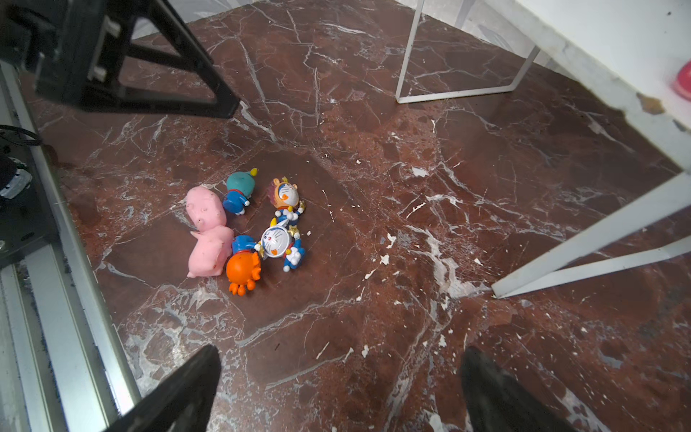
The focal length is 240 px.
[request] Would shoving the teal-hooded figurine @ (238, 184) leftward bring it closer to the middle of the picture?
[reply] no
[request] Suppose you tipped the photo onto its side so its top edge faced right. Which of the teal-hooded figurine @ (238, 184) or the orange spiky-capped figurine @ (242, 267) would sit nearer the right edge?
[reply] the teal-hooded figurine
